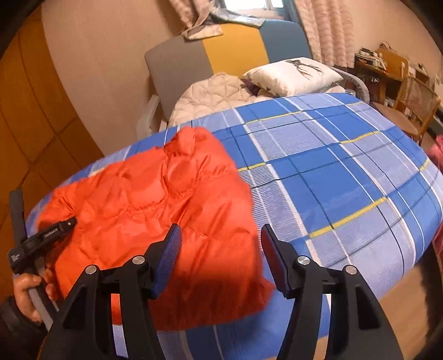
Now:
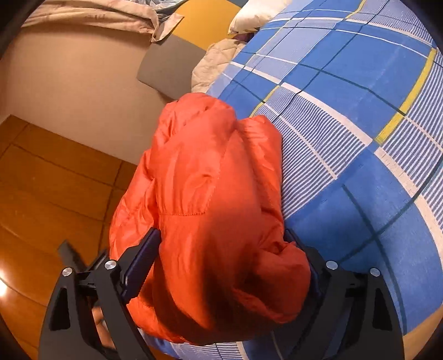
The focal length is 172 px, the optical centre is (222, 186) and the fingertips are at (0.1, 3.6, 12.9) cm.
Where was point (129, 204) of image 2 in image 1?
[132, 198]
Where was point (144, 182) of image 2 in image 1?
[159, 189]
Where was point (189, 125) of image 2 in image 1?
[224, 177]
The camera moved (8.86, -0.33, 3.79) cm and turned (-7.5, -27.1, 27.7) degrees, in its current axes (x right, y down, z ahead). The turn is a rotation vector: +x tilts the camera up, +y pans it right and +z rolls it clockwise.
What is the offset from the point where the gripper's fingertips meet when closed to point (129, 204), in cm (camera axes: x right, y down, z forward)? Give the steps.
Same point in image 1: (132, 198)
Lens distortion: noticeable, but triangulation still works here
Corrected for the turn = (132, 198) rotated by (7.5, 27.1, -27.7) degrees = (227, 193)
Shift in x = 227 − 129 = 98 px
Pixels from centre = 227 − 222 = 5 px
Depth = (focal length × move right − pixels from centre × move ahead) / shift = (172 × 8.86 − 5 × 3.79) / 98 = (1523.92 − 18.95) / 98 = 1504.97 / 98 = 15.4 cm
Right of the camera ≈ -9.3 cm
Down from the camera ≈ 1.8 cm
Offset = (right, down, depth) − fingertips = (-9.3, 1.8, 15.4) − (0.1, 3.6, 12.9) = (-9.4, -1.8, 2.5) cm
Between the fingers? no
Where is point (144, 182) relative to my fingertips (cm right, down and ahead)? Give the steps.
Same point in image 1: (159, 189)
Lens distortion: small
Corrected for the turn = (159, 189) rotated by (7.5, 27.1, -27.7) degrees = (243, 176)
Shift in x = 243 − 144 = 99 px
Pixels from centre = 243 − 222 = 21 px
Depth = (focal length × move right − pixels from centre × move ahead) / shift = (172 × 8.86 − 21 × 3.79) / 99 = (1523.92 − 79.59) / 99 = 1444.33 / 99 = 14.6 cm
Right of the camera ≈ -7.1 cm
Down from the camera ≈ -0.3 cm
Offset = (right, down, depth) − fingertips = (-7.1, -0.3, 14.6) − (0.1, 3.6, 12.9) = (-7.2, -3.9, 1.7) cm
Between the fingers? no
